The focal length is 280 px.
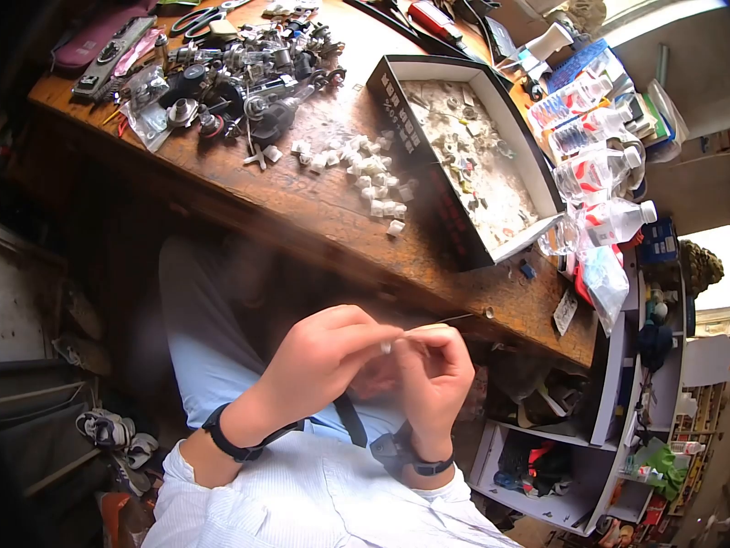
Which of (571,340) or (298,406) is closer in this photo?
(298,406)

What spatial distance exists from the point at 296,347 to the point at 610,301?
0.614m

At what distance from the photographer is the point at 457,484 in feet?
1.011

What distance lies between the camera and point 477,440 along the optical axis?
1278 millimetres

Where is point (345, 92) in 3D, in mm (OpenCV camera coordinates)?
(-32, -250, 332)

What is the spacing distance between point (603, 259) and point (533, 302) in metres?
0.201

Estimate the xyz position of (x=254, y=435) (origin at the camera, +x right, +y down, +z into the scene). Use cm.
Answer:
(-10.5, 14.7, 21.4)

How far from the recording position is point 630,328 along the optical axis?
0.763 metres

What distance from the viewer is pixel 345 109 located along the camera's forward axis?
32.7 cm

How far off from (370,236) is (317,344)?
0.152 metres

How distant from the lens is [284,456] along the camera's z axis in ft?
0.985

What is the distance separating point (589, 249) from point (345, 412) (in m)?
0.567

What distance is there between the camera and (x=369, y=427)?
48.0 cm

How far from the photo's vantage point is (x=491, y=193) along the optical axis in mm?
396

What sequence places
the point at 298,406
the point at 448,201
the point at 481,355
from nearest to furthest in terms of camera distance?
the point at 298,406
the point at 448,201
the point at 481,355

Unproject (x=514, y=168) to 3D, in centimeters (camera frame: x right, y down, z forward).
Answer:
(26.7, -19.2, 43.3)

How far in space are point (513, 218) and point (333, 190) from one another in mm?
296

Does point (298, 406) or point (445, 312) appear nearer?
point (298, 406)

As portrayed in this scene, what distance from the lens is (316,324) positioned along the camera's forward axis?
228 mm

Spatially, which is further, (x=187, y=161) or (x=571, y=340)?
(x=571, y=340)

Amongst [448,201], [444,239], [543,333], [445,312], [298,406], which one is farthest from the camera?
[445,312]

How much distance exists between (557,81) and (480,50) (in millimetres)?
298

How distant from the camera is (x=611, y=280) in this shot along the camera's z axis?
41.8cm
